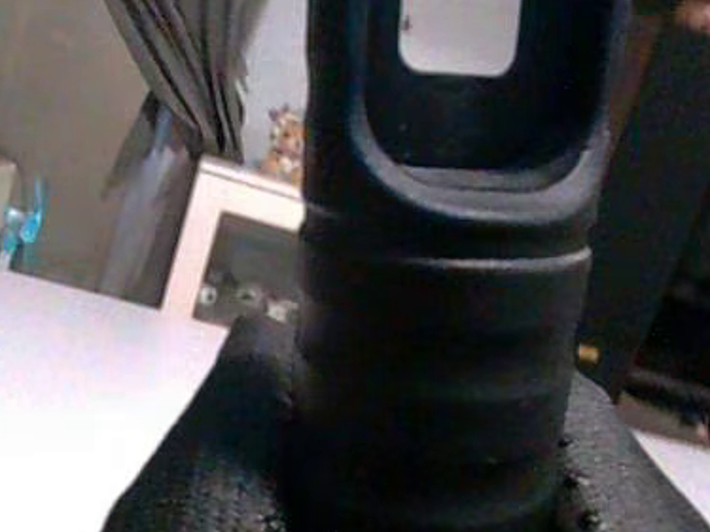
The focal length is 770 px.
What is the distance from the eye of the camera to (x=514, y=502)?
2.42 inches

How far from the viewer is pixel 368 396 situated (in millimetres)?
60

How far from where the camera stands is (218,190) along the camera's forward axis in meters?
1.369

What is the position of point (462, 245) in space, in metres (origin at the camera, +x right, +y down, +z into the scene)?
(0.008, -0.002, 0.057)

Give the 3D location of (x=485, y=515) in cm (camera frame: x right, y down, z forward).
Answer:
(1.0, 2.0, 6.1)

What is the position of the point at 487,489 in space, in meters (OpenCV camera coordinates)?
(0.010, 0.018, 0.060)

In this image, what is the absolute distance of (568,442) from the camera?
0.229ft

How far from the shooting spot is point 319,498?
63mm

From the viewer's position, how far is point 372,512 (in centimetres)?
6.1

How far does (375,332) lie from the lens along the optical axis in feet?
0.194

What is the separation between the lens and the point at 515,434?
0.198 ft

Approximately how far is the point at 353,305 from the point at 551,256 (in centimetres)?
1.6

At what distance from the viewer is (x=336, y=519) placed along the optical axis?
63 millimetres
